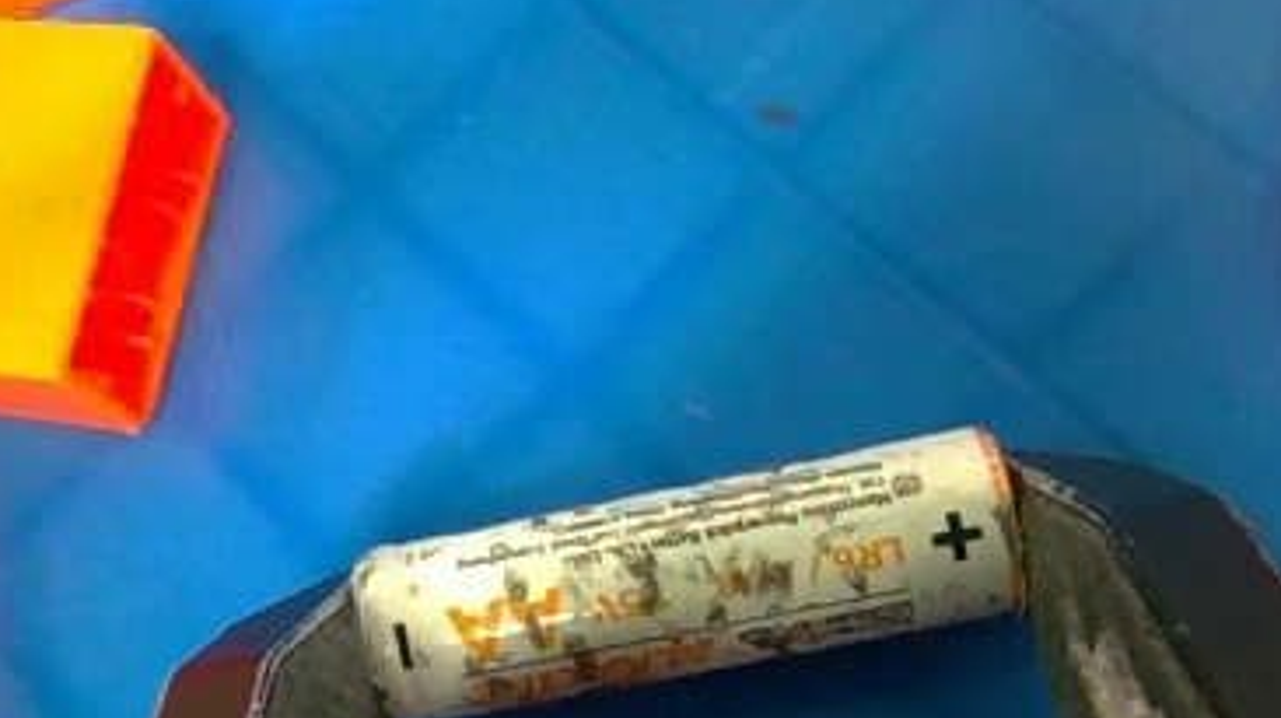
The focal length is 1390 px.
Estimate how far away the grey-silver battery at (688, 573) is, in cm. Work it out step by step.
True span ≈ 1.4 cm
Opposite edges: (672, 490), (708, 672)
Span in pixels = √((708 − 672)² + (672 − 490)²) = 186 px
Distance = focal length × true span ÷ span in pixels = 1390 × 1.4 ÷ 186 = 10.5 cm
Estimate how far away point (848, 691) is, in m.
0.109
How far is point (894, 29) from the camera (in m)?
0.128
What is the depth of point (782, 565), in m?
0.099
